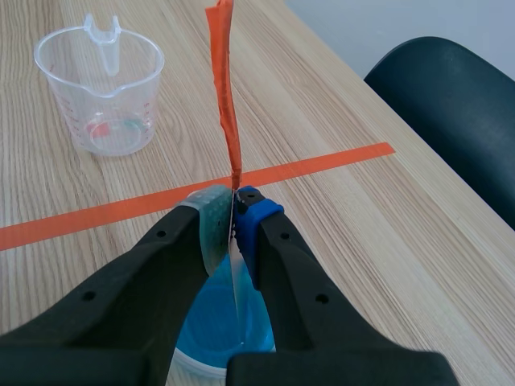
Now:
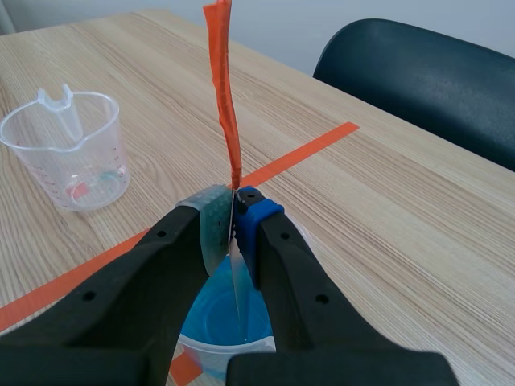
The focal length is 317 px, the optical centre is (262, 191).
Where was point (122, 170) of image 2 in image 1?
[149, 124]
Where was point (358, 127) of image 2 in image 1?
[394, 151]
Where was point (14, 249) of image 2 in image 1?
[22, 172]
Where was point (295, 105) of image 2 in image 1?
[338, 107]
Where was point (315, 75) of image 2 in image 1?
[366, 79]
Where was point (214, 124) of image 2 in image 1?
[252, 101]
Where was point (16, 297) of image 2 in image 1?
[12, 222]
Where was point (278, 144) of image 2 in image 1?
[310, 143]
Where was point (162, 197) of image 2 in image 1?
[180, 163]
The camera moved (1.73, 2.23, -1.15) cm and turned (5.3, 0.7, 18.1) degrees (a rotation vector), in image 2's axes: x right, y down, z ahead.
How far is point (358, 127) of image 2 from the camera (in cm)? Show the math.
In image 1: (394, 151)
Lens distortion: small
Corrected for the turn = (394, 151) rotated by (-5.3, -0.7, -18.1) degrees = (374, 143)
Parallax in x = 374 - 358 = 16 px
Pixels from centre = 374 - 262 = 112 px
Depth = (focal length · move right - pixels from centre · move ahead) / parallax = (317 · 1.73 - 112 · (-1.15)) / 16 = (548.41 - (-128.8)) / 16 = 677.21 / 16 = 42.3 cm
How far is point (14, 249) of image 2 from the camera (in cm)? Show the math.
In image 1: (22, 172)
Lens distortion: too large to triangulate
Estimated depth ≈ 27.6 cm
